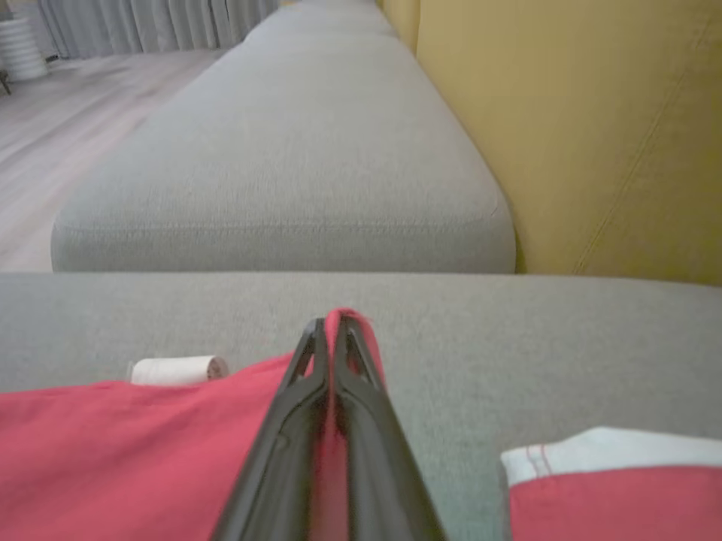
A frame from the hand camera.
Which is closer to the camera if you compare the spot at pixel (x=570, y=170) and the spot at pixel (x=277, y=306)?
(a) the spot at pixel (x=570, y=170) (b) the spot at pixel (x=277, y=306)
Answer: (b) the spot at pixel (x=277, y=306)
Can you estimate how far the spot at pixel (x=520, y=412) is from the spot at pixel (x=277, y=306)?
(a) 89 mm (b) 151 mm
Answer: (b) 151 mm
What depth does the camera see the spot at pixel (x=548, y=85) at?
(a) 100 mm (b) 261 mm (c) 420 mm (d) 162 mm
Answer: (c) 420 mm
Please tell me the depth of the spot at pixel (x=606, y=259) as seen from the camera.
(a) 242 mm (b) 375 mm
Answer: (b) 375 mm
